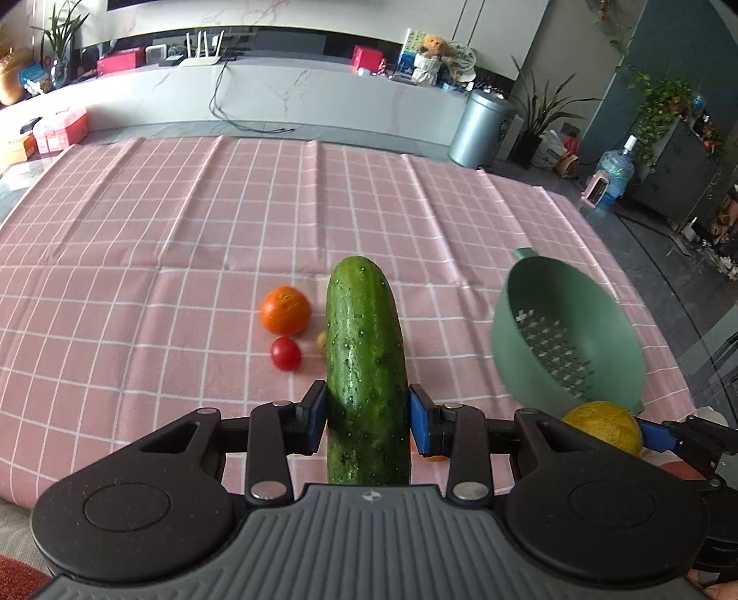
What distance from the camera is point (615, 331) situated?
0.341 metres

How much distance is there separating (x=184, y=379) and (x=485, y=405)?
27.8cm

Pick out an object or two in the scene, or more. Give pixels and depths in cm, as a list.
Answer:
- cucumber [366, 369]: 13.5 cm
- bench [138, 277]: 30.8 cm

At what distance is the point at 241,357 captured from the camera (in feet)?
0.947

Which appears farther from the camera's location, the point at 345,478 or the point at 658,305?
the point at 658,305

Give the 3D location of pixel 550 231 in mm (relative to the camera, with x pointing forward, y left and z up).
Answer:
(579, -341, 148)

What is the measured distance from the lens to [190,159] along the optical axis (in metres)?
0.469

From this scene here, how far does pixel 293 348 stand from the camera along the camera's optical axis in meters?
0.283

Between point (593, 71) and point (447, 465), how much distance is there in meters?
2.645

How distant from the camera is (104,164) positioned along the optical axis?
0.424m

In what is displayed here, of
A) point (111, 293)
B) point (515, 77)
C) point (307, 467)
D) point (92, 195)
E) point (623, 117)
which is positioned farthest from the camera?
point (623, 117)

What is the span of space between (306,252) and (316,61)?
5.455 ft

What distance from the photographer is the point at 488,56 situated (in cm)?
154.5

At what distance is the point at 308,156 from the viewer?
0.532 m

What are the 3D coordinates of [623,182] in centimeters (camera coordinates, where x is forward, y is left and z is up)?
(187.0, -183.1, 91.7)

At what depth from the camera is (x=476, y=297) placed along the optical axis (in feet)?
1.320

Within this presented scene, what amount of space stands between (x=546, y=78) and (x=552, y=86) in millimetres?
74

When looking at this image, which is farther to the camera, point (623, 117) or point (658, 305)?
point (623, 117)
